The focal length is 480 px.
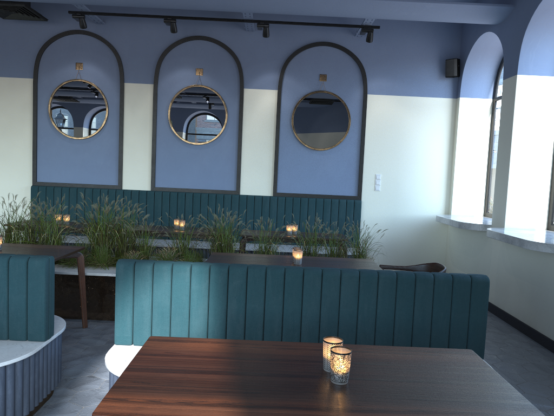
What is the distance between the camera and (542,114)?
17.3 ft

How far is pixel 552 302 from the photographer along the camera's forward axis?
440 cm

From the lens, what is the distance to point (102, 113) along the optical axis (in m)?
6.91

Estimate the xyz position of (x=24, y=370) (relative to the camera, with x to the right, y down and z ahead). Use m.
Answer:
(-1.41, 0.91, 2.68)

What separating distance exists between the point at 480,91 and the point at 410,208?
191 cm

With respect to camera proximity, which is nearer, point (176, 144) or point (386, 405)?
point (386, 405)

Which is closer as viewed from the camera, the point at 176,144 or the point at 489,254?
the point at 489,254

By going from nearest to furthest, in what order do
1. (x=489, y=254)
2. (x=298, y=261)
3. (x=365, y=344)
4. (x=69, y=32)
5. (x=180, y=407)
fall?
(x=180, y=407), (x=365, y=344), (x=298, y=261), (x=489, y=254), (x=69, y=32)

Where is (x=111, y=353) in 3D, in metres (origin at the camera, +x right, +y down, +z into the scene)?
(-0.93, 0.82, 2.70)

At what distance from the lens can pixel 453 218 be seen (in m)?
6.41

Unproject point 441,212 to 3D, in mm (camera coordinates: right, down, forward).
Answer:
(2428, 60, 7072)

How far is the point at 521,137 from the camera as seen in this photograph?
528cm

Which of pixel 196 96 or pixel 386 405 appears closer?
pixel 386 405

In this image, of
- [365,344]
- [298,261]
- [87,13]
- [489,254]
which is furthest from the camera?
[87,13]

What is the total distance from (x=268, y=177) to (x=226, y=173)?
603 millimetres

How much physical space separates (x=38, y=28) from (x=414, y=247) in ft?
20.6

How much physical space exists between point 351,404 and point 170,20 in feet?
19.1

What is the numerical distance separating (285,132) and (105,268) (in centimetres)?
332

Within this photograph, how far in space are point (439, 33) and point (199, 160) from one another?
3.89 metres

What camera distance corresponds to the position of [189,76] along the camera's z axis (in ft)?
22.6

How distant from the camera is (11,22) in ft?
22.4

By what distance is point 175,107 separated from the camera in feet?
22.7

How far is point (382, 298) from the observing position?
2816 mm
